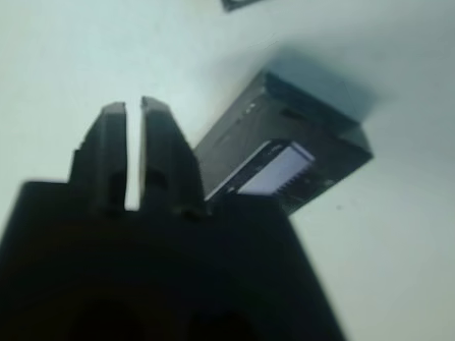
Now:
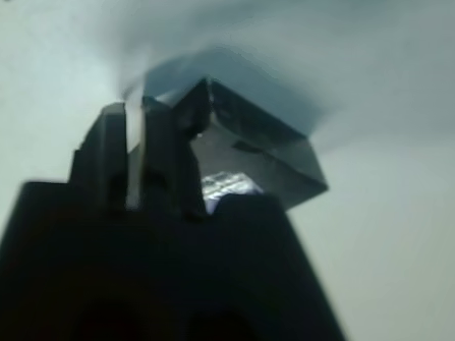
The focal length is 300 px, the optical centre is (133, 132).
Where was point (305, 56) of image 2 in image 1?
[410, 102]
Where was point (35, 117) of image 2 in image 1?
[169, 104]
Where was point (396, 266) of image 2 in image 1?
[436, 331]
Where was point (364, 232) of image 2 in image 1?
[417, 284]
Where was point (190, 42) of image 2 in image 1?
[322, 71]
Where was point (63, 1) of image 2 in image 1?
[237, 23]
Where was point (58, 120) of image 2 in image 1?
[187, 111]
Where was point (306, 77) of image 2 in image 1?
[406, 120]
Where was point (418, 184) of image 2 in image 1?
out of view
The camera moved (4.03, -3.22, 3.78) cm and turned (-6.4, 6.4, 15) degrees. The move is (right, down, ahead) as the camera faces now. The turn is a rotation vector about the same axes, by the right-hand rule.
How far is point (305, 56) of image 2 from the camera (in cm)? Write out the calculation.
In image 1: (410, 102)
Lens distortion: small
Without the rotation = (410, 102) rotated by (6.4, -6.4, -15) degrees = (341, 9)
Disparity in y = 9 - 56 = -47 px
Pixels from centre = 9 - 132 = -123 px
Depth = (focal length * move down - pixels from centre * move ahead) / disparity = (300 * (-3.22) - (-123) * 3.78) / (-47) = (-966 - (-464.94)) / (-47) = -501.06 / (-47) = 10.7 cm
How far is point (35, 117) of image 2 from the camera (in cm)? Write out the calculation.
In image 1: (169, 104)
Lens distortion: small
Without the rotation = (169, 104) rotated by (6.4, -6.4, -15) degrees = (123, 66)
Disparity in x = 123 - 35 = 88 px
Pixels from centre = 123 - 133 = -10 px
Depth = (focal length * move right - pixels from centre * move ahead) / disparity = (300 * 4.03 - (-10) * 3.78) / 88 = (1209 - (-37.8)) / 88 = 1246.8 / 88 = 14.2 cm
